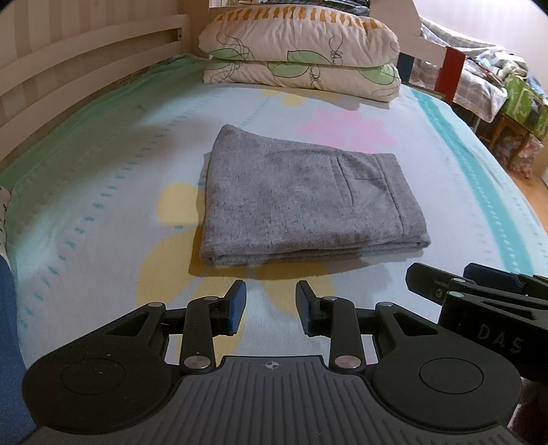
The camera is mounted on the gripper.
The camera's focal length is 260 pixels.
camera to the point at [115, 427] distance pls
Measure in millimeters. approximately 36mm
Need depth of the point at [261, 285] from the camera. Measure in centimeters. approximately 24.9cm
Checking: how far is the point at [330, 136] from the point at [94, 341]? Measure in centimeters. approximately 51.6cm
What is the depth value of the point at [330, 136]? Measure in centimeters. approximately 48.5cm
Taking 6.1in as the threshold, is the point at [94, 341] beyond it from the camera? no
